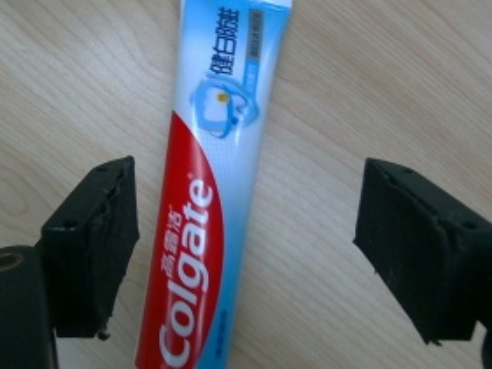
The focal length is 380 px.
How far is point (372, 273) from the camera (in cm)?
19.2
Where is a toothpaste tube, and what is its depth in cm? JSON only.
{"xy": [235, 14], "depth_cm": 19.0}
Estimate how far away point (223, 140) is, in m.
0.17
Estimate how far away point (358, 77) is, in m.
0.20
